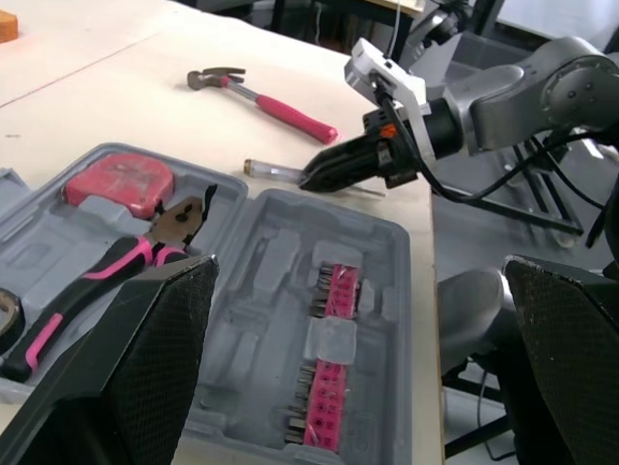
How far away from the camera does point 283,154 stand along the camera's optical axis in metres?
0.408

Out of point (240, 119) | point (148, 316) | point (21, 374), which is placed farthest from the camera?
point (240, 119)

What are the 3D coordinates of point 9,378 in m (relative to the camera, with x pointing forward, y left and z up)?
(0.190, 0.132, -0.064)

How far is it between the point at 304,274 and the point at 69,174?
0.176m

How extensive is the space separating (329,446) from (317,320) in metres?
0.073

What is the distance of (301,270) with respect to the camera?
0.281 m

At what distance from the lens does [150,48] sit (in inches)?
21.46

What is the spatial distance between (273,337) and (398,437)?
8.3cm

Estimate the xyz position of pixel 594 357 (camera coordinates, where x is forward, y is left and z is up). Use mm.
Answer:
(68, -47, -21)

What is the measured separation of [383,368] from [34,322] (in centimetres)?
17.9

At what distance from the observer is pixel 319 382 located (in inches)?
8.41

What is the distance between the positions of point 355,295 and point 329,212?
3.17 inches

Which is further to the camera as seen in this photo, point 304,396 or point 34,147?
point 34,147

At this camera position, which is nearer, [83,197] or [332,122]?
[83,197]

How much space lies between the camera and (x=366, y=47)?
0.310 m

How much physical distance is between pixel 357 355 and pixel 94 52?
1.547 feet

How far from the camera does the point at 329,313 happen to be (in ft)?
0.829

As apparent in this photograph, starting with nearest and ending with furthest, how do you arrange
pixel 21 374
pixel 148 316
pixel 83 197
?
pixel 148 316
pixel 21 374
pixel 83 197

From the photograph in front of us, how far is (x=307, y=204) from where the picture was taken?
0.326 meters

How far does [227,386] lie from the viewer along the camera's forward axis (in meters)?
0.208

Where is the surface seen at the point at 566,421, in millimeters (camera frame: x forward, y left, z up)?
(76, -47, -35)

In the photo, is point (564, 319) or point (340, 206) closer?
point (564, 319)

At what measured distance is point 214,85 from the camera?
49.3 centimetres
